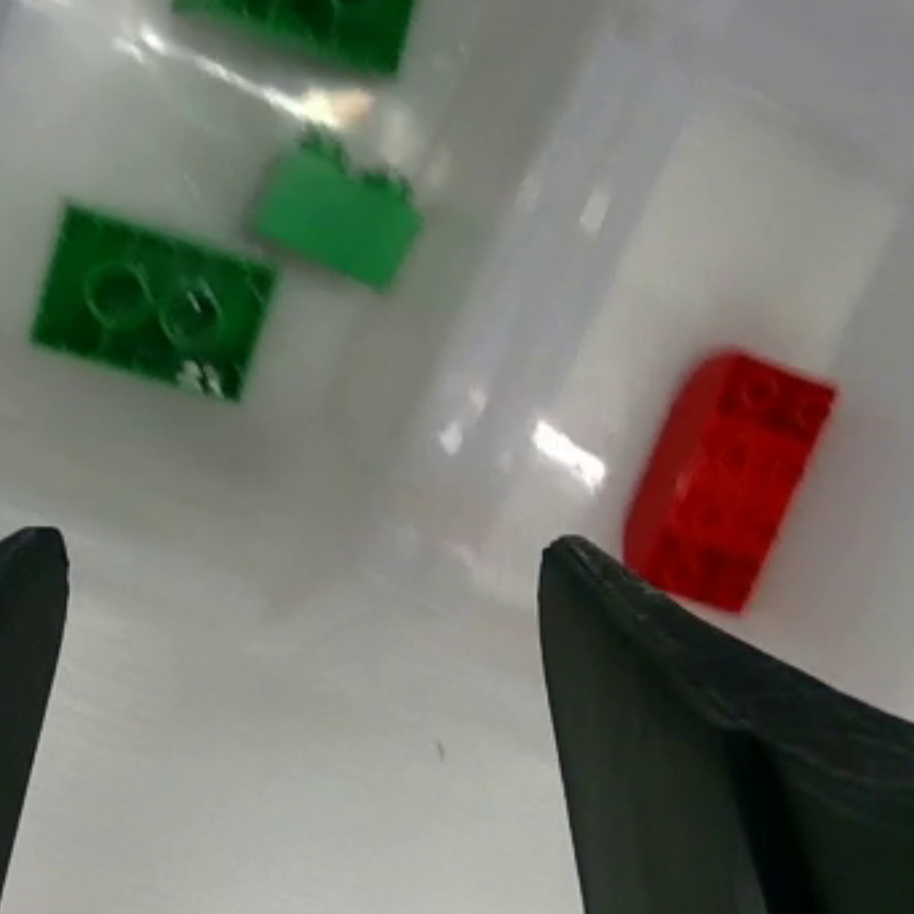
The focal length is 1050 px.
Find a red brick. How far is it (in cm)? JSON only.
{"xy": [728, 479], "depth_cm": 25.1}
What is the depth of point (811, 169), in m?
0.259
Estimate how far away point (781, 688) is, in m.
0.089
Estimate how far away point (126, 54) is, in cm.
22.9
